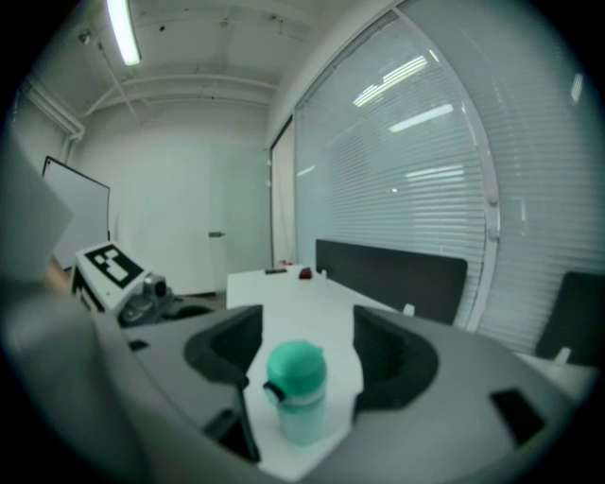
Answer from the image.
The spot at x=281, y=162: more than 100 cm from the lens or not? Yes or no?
Yes.
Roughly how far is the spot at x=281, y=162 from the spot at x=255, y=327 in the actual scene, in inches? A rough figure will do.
91 in.
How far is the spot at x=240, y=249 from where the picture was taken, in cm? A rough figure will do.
201 cm.
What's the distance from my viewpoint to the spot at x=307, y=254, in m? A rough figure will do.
1.15 m.
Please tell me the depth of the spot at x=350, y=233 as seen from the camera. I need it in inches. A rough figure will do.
29 in.
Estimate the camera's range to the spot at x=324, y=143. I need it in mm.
872 mm.
